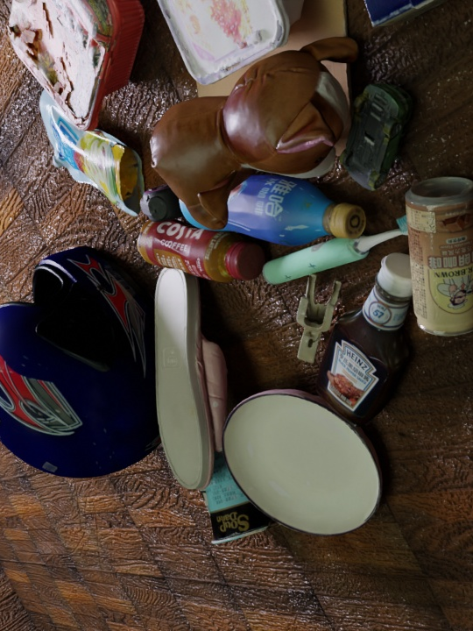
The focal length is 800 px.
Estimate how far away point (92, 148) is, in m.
0.98
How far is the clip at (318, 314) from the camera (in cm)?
80.8
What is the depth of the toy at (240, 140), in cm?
67.5
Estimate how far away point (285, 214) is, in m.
0.73
